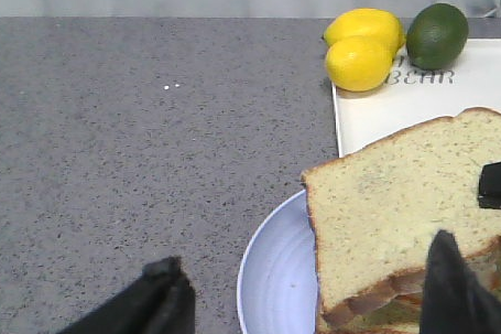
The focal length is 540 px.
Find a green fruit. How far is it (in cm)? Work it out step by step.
Pixel: (436, 35)
Edges: (437, 3), (437, 68)
Size in the image = 68 - 3 = 65 px
Physical size ≈ 7.2 cm
Depth = focal length * physical size / size in the image = 540 * 7.2 / 65 = 59.8 cm
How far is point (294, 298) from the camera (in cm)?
37.1
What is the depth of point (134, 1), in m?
0.710
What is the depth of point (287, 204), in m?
0.404
